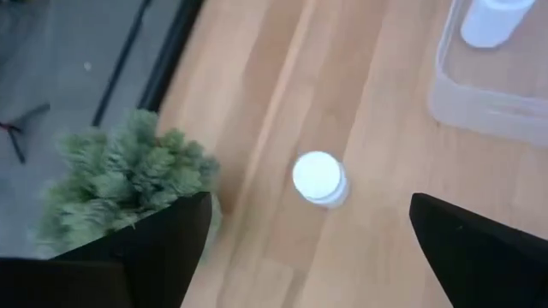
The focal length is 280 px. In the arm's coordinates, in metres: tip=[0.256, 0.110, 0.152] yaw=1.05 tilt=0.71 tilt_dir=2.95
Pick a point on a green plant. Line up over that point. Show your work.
Green plant: pixel (135, 169)
Where the gripper would land: (335, 228)
Gap right in the image ≈ -0.128 m
Gap up in the image ≈ 0.036 m
Image right, in the arm's axes = (cos(yaw), sin(yaw)) = (cos(1.05), sin(1.05)) = (0.498, 0.867)
Image up, in the arm's axes = (-sin(yaw), cos(yaw)) = (-0.867, 0.498)
Move = gap right * image right + gap up * image up = -0.128 * (0.498, 0.867) + 0.036 * (-0.867, 0.498) = (-0.095, -0.093) m
Goal = tip + move = (0.256, 0.110) + (-0.095, -0.093) = (0.161, 0.017) m
Length of the move = sqrt((-0.095)^2 + (-0.093)^2) = 0.133 m
Lined up already (within 0.02 m)? 0.133 >= 0.02, so no
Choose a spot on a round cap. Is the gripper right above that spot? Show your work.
Round cap: pixel (317, 169)
Where the gripper would land: (335, 228)
Gap right in the image ≈ -0.004 m
Gap up in the image ≈ 0.038 m
Image right, in the arm's axes = (cos(yaw), sin(yaw)) = (cos(1.05), sin(1.05)) = (0.498, 0.867)
Image up, in the arm's axes = (-sin(yaw), cos(yaw)) = (-0.867, 0.498)
Move = gap right * image right + gap up * image up = -0.004 * (0.498, 0.867) + 0.038 * (-0.867, 0.498) = (-0.035, 0.015) m
Goal = tip + move = (0.256, 0.110) + (-0.035, 0.015) = (0.221, 0.125) m
Length of the move = sqrt((-0.035)^2 + 0.015^2) = 0.038 m
Lined up (within 0.02 m)? 0.038 >= 0.02, so no
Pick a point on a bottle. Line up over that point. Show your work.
Bottle: pixel (493, 18)
Where the gripper would land: (335, 228)
Gap right in the image ≈ 0.136 m
Gap up in the image ≈ 0.152 m
Image right, in the arm's axes = (cos(yaw), sin(yaw)) = (cos(1.05), sin(1.05)) = (0.498, 0.867)
Image up, in the arm's axes = (-sin(yaw), cos(yaw)) = (-0.867, 0.498)
Move = gap right * image right + gap up * image up = 0.136 * (0.498, 0.867) + 0.152 * (-0.867, 0.498) = (-0.064, 0.194) m
Goal = tip + move = (0.256, 0.110) + (-0.064, 0.194) = (0.192, 0.304) m
Length of the move = sqrt((-0.064)^2 + 0.194^2) = 0.204 m
Lined up already (within 0.02 m)? 0.204 >= 0.02, so no
